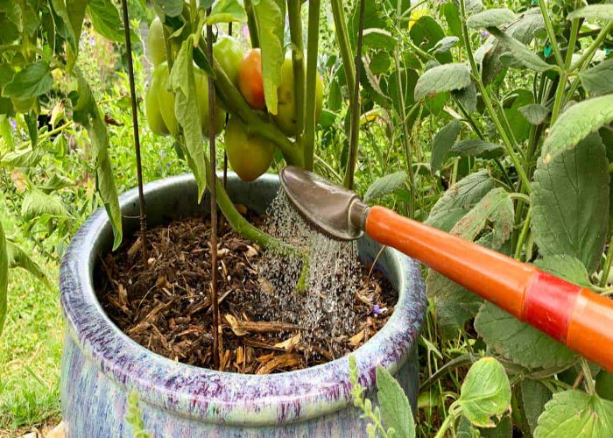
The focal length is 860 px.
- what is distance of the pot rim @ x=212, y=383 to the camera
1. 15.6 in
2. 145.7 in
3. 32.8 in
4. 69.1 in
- 3
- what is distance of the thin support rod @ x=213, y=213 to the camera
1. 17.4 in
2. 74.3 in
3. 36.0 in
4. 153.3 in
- 3
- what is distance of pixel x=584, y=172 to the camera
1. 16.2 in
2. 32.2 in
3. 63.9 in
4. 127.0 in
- 2
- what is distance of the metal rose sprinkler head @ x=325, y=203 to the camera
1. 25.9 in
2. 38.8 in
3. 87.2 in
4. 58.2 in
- 2
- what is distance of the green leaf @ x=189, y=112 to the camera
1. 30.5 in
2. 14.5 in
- 1
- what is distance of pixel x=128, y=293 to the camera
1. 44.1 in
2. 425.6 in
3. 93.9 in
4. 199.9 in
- 1
